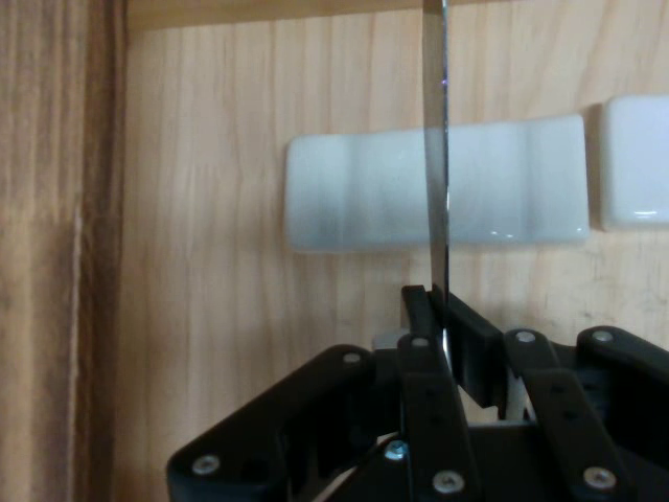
I'd like the distance from the camera to point x=307, y=249. roughly 23.0 cm
does the camera sit more than 9 cm from point x=284, y=414
Yes or no? yes
Who's farther from the camera here, point x=49, y=155 or point x=174, y=379? point x=174, y=379
Please give distance of point x=174, y=379 from point x=333, y=138. roughly 11.6 cm
How far off is point x=511, y=35 from whoever took this picture? roughly 23.1 cm
